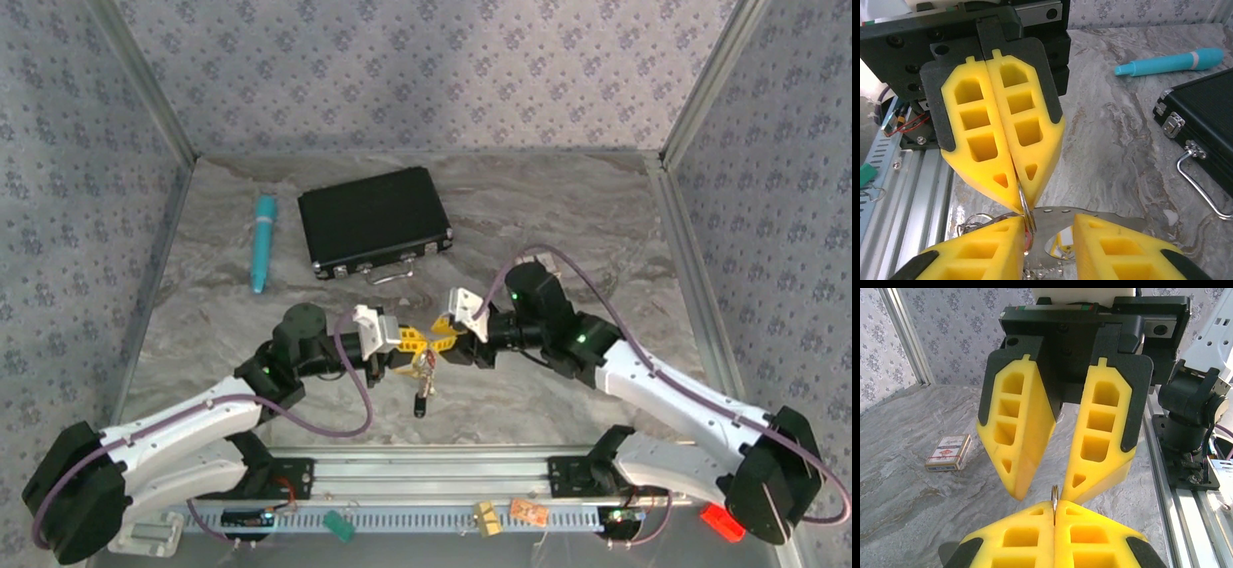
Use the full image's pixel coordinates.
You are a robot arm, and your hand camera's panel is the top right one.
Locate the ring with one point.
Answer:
(1026,212)

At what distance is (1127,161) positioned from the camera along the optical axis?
354 millimetres

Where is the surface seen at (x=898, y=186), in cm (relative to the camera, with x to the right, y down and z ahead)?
(-21.2, 6.7, 32.2)

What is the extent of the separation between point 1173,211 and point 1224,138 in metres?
0.119

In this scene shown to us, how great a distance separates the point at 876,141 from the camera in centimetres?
37.1

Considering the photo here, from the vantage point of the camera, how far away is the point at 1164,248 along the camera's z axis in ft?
0.209

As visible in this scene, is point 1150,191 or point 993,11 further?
point 1150,191

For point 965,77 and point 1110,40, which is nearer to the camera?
point 965,77

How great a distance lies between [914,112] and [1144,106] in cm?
42.7

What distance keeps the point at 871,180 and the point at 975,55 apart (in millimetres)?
332

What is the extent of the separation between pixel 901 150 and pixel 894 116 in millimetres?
70

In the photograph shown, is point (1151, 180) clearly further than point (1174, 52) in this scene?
No

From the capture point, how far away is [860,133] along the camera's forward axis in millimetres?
381

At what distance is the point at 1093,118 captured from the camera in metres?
0.409

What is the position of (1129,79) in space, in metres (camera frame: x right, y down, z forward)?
(0.175, -0.129, 0.484)

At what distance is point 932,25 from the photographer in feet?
0.324

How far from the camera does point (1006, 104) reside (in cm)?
9.3

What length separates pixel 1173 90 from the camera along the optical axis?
360 millimetres
